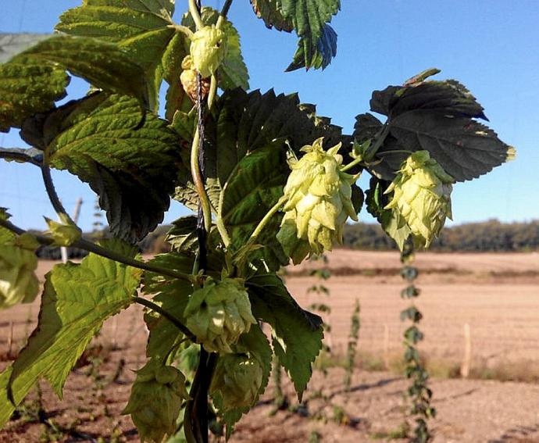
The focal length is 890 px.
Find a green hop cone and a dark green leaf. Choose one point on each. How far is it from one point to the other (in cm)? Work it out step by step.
Green hop cone: at (315, 202), depth ≈ 31.4 cm
Dark green leaf: at (113, 157), depth ≈ 36.2 cm
Gap in the image plane ≈ 8.1 cm
Depth gap = 36.2 − 31.4 = 4.8 cm
Straight-line distance = √(gap in the image plane² + depth gap²) = √(8.1² + 4.8²) = 9.4 cm
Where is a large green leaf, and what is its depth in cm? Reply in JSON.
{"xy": [249, 169], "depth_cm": 38.5}
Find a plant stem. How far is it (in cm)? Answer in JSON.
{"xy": [166, 316], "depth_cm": 34.5}
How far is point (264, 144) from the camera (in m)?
0.380
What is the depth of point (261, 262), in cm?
37.9
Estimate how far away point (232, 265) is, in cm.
34.0
